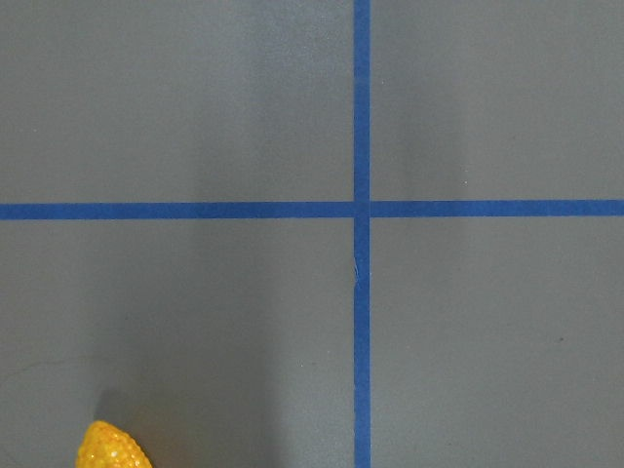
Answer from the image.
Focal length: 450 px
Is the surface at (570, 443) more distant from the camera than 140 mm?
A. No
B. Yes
B

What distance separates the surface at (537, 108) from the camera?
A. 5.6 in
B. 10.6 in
B

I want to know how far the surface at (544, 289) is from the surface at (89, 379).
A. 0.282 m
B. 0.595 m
A

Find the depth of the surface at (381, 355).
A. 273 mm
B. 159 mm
A

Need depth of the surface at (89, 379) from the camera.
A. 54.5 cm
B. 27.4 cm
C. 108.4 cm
B

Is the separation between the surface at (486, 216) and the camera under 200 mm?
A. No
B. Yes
A

